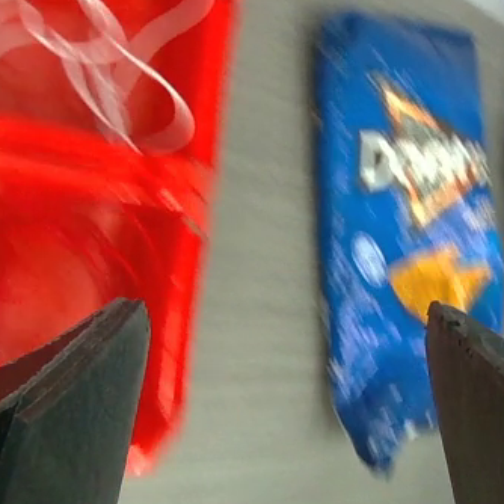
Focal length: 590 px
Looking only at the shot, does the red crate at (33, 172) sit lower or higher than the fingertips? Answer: higher
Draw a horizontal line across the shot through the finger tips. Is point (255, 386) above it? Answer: no
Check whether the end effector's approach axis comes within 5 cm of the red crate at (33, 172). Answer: no
